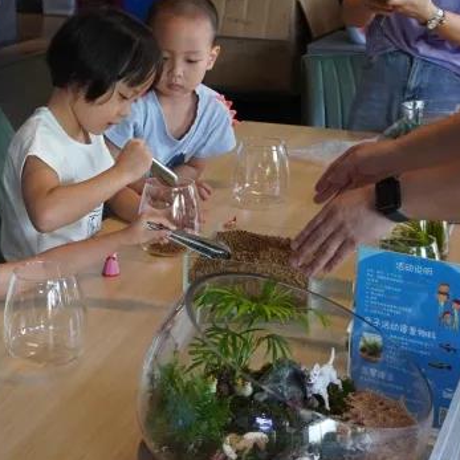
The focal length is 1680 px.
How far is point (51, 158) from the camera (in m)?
2.555
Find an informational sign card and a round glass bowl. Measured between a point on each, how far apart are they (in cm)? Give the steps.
Informational sign card: pixel (411, 322), depth ≈ 184.3 cm
Round glass bowl: pixel (279, 398), depth ≈ 162.6 cm
Offset in the image plane ≈ 17.8 cm
Depth offset = 184.3 - 162.6 = 21.7 cm
Total distance = sqrt(offset in the image plane^2 + depth offset^2) = sqrt(17.8^2 + 21.7^2) = 28.1 cm
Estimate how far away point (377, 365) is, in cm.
177.0
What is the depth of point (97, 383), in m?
1.936
